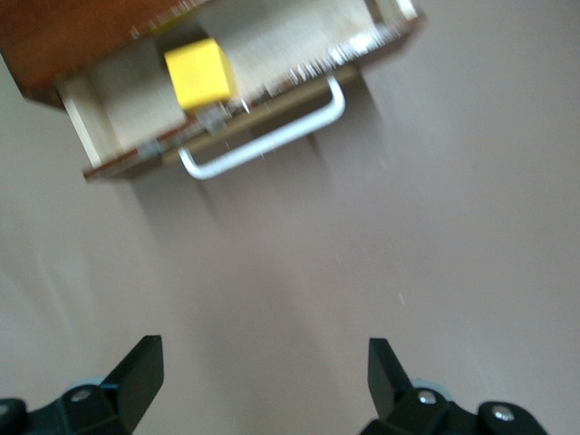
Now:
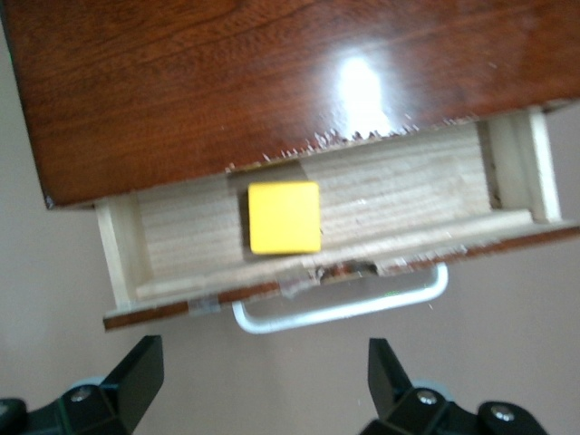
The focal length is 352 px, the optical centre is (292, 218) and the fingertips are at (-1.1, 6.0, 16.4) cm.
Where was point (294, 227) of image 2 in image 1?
[205, 78]
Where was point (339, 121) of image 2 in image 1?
out of view
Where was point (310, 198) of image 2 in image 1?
[212, 52]
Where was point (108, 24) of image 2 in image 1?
out of view
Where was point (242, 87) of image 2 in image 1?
out of view
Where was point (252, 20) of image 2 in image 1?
out of view
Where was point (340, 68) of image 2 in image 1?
out of view
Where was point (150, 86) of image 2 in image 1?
out of view
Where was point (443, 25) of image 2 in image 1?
out of view
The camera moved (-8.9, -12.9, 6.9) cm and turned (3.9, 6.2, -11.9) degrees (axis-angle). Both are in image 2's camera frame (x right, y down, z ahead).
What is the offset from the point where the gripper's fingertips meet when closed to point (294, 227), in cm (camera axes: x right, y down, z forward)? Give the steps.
In image 1: (205, 78)
Lens distortion: small
Without the rotation = (205, 78) rotated by (-3.9, -6.2, 11.9) degrees = (195, 83)
Shift in y = 83 - 227 = -144 px
Pixels from centre = 83 - 218 = -135 px
Depth = (focal length * move down - pixels from centre * move ahead) / shift = (352 * (-12.9) - (-135) * 6.9) / (-144) = (-4540.8 - (-931.5)) / (-144) = -3609.3 / (-144) = 25.1 cm
Right of the camera = (x - centre x) * depth / focal length = (294 - 292) * 25.1 / 352 = 0.1 cm
Down from the camera = (y - centre y) * depth / focal length = (227 - 218) * 25.1 / 352 = 0.6 cm
From the fingertips = (right, down, depth) - fingertips = (0.1, 0.6, 25.1) - (-1.1, 6.0, 16.4) = (1.2, -5.4, 8.7) cm
Would closing now pinch that exact spot? no
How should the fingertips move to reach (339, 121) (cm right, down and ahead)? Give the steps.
In image 1: out of view, so can't triangulate
Depth ≈ 21.0 cm
Right of the camera = (x - centre x) * depth / focal length = (339 - 292) * 21.0 / 352 = 2.8 cm
Down from the camera = (y - centre y) * depth / focal length = (121 - 218) * 21.0 / 352 = -5.8 cm
From the fingertips = (right, down, depth) - fingertips = (2.8, -5.8, 21.0) - (-1.1, 6.0, 16.4) = (3.9, -11.8, 4.6) cm
Would closing now pinch that exact spot? no
